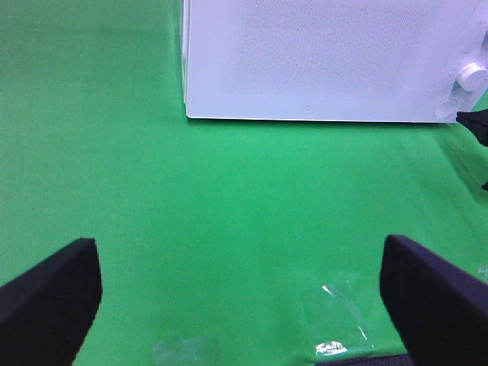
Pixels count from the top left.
### Please state the horizontal and vertical adjustment that aligns the gripper's axis with the microwave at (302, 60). Report lengths in mm.
76mm right and 31mm up.

### The microwave: still ahead of the fingertips after they advance 800mm in the direction they face? Yes or no?
No.

